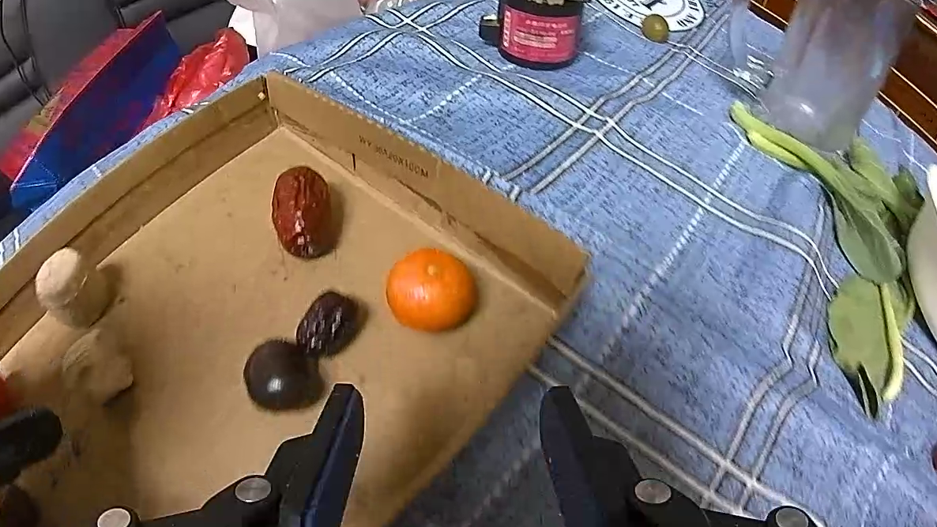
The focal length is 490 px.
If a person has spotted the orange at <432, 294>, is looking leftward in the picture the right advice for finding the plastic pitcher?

no

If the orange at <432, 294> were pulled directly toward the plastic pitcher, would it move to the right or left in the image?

right

